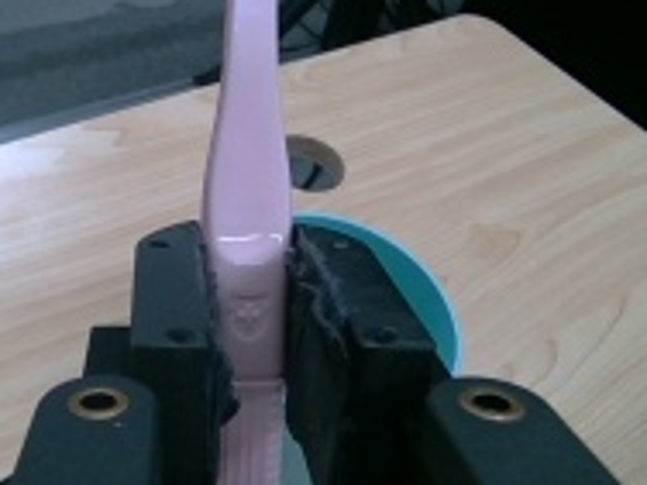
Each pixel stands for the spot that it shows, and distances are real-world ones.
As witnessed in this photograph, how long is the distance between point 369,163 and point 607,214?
0.150 meters

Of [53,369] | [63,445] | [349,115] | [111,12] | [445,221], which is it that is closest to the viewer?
[63,445]

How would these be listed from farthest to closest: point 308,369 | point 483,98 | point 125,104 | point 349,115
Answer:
1. point 125,104
2. point 483,98
3. point 349,115
4. point 308,369

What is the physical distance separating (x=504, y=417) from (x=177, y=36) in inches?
64.87

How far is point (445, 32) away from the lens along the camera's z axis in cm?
60.7

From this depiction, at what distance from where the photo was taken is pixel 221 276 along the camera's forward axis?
98 mm

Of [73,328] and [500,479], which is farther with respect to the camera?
[73,328]

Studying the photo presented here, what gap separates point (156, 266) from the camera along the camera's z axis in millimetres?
90

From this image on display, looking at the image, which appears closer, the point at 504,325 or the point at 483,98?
the point at 504,325

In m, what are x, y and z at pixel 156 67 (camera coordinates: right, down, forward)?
(-0.346, -0.363, 1.526)

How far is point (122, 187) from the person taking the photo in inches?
15.80

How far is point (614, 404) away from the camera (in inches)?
15.71

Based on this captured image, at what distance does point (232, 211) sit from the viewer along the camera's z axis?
0.099 m

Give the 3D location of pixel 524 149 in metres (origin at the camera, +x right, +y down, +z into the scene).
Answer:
(0.127, -0.060, 0.528)

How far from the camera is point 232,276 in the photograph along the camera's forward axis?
3.87 inches

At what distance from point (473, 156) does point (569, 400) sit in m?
0.179

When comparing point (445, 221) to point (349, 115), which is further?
point (349, 115)

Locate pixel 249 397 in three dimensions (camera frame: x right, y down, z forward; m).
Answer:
(-0.010, 0.021, 0.099)

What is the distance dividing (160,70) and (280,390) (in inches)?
59.20

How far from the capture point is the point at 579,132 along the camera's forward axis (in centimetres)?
56.0

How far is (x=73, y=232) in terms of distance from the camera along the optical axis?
1.215ft

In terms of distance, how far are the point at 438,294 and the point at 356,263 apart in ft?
0.588

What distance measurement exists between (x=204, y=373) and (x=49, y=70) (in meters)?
1.489
